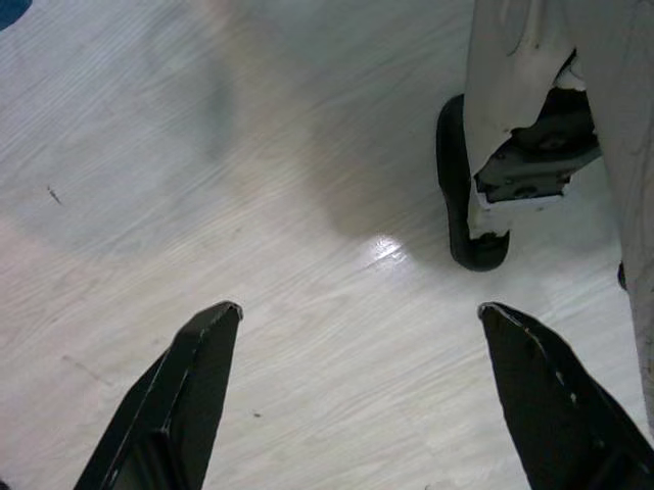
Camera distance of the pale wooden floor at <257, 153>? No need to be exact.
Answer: It's 47 centimeters away.
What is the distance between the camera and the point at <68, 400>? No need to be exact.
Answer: I'd say 56 centimeters.
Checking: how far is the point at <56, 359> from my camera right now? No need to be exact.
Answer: 54 centimeters from the camera.
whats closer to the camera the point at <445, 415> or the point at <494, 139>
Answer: The point at <494, 139> is the nearer one.
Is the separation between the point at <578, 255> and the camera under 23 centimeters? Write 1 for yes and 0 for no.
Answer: 0
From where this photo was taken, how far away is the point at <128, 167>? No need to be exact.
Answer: Somewhere near 47 centimeters.
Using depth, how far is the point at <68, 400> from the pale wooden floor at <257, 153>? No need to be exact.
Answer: They're about 42 centimeters apart.
